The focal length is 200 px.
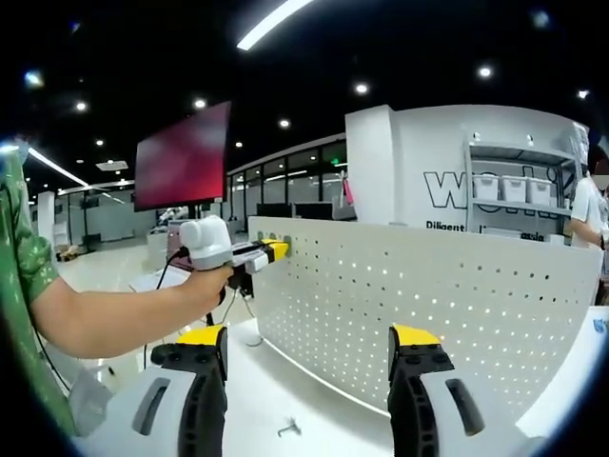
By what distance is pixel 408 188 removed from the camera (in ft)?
7.975

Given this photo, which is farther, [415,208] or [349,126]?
[349,126]

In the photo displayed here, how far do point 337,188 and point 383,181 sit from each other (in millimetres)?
1518

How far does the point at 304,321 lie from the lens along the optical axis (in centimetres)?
39.2

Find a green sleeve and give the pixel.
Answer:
(25, 276)

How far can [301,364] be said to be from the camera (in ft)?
1.405

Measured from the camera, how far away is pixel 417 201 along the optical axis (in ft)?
7.785

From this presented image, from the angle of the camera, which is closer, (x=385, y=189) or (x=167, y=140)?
(x=167, y=140)

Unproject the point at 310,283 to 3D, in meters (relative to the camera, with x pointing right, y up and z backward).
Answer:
(0.005, -0.090, -0.366)

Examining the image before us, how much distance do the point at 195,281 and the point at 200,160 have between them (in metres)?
0.495

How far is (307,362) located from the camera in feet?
1.330

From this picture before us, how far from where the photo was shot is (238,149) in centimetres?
499.0

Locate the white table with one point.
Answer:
(304, 409)

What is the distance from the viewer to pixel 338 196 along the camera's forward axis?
2825 mm

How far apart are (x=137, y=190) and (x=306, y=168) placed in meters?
3.937

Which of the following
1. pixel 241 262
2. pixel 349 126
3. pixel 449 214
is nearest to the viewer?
pixel 241 262

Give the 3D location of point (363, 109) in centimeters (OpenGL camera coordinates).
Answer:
(81.2, 180.9, -241.7)

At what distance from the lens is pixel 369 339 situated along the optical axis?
28.3 cm

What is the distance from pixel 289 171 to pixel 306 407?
4794 millimetres
